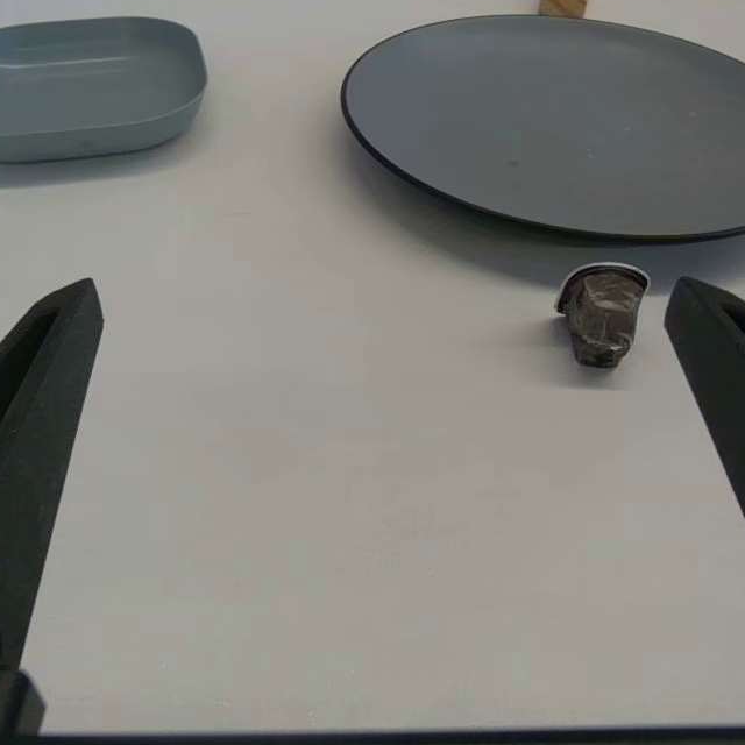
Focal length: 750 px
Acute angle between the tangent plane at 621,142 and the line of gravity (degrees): 89
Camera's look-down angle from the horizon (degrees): 46
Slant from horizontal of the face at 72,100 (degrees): 2
